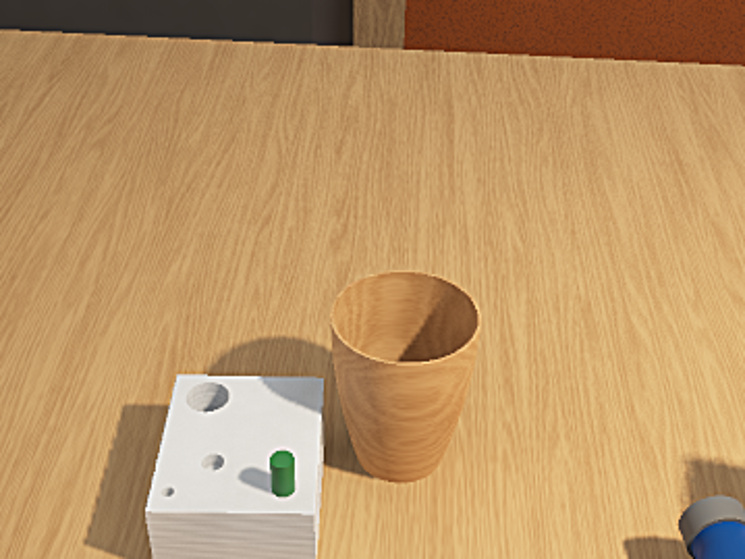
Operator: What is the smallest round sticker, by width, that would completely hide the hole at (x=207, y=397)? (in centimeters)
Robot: 2cm
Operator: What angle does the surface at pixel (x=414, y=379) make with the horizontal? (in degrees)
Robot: 88 deg
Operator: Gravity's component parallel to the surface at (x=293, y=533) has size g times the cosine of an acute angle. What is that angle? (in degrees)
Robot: 0 deg
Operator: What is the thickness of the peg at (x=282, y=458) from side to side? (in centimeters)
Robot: 1cm
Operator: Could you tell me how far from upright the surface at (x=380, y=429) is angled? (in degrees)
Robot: 9 deg
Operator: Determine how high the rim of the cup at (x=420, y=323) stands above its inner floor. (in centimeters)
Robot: 8cm
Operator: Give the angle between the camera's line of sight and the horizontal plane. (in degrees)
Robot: 37 deg
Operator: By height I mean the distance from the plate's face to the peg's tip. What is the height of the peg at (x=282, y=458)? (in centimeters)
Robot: 2cm
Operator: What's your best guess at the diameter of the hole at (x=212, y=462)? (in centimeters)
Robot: 1cm
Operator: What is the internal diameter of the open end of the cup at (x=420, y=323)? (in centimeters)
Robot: 7cm
